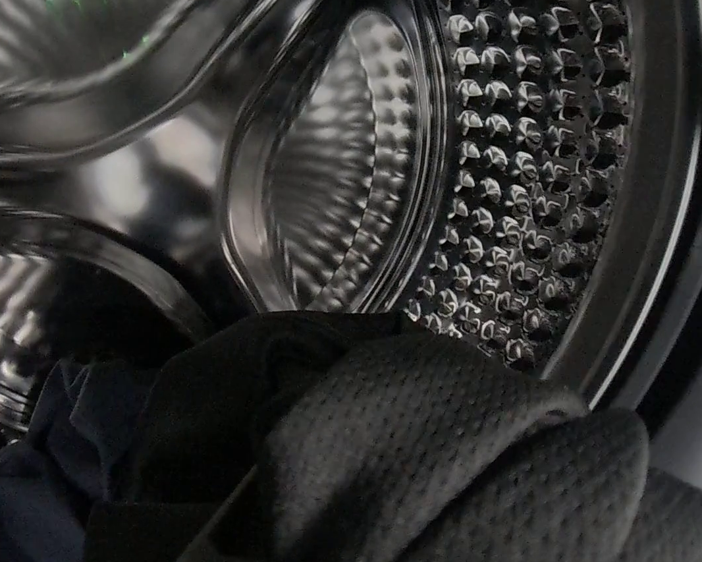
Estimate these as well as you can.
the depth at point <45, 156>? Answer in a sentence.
The distance between the lens and point <45, 156> is 141 mm.
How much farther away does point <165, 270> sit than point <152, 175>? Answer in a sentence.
The camera's distance to point <165, 270> is greater than its distance to point <152, 175> by 34 mm.
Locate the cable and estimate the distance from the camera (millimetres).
I can't answer that: there isn't a cable in the photo.
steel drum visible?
Yes
